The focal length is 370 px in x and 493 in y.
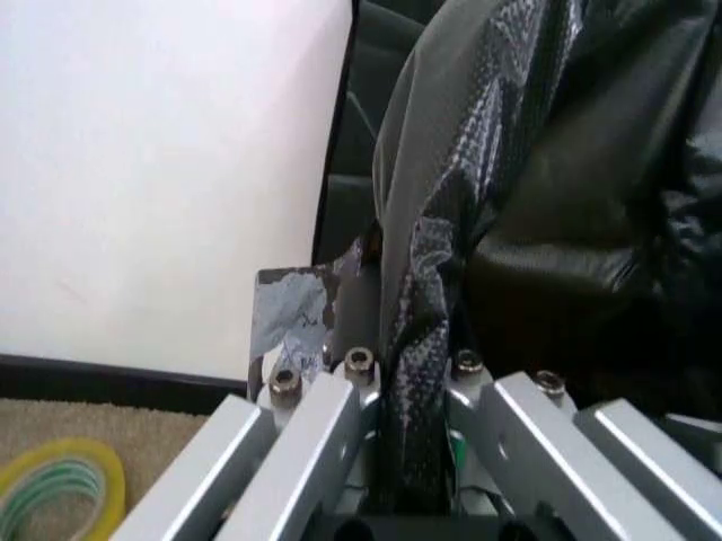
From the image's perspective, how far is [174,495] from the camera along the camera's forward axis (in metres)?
0.062

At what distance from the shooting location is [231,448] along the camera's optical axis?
7.1cm

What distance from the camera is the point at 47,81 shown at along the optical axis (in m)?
0.333

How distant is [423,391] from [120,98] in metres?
0.391

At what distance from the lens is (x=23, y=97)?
335mm

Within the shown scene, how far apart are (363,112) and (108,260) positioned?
31.5 cm

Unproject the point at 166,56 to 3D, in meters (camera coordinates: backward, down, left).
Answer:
(-0.344, -0.155, 0.184)

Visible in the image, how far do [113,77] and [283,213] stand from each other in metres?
0.190

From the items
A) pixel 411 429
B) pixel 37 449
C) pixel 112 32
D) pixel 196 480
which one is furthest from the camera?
pixel 37 449

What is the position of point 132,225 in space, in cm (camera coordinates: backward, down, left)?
(-40.1, -4.0, 25.1)

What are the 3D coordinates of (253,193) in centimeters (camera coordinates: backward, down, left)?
(-41.2, -6.8, 12.0)

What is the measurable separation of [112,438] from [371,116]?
43.5 centimetres

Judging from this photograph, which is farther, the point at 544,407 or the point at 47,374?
the point at 47,374

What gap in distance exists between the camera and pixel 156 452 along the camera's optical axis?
46.3cm

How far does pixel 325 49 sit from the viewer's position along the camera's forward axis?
368 millimetres

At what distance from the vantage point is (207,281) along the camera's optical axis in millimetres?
445

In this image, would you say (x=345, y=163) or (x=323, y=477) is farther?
(x=345, y=163)

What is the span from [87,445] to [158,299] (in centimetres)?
14.0

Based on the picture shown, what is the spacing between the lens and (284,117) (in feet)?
1.268

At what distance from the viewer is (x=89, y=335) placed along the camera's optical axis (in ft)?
1.457

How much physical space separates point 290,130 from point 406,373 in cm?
34.5

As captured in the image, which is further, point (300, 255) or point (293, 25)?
point (300, 255)

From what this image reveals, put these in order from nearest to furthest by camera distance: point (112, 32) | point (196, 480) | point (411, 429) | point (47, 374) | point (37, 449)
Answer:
point (196, 480) → point (411, 429) → point (112, 32) → point (37, 449) → point (47, 374)
